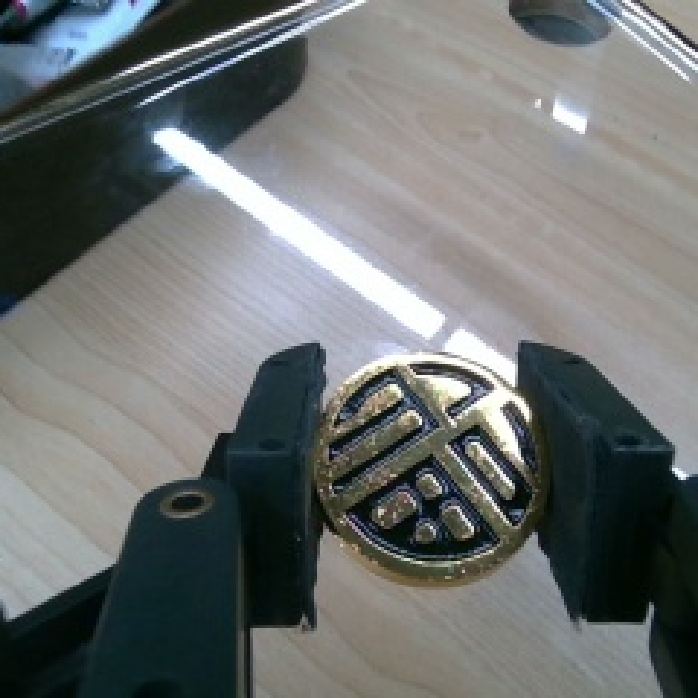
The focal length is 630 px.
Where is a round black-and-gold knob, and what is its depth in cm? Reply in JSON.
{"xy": [428, 472], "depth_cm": 8.6}
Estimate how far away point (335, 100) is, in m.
0.267
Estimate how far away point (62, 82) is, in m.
0.179
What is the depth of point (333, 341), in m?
0.212
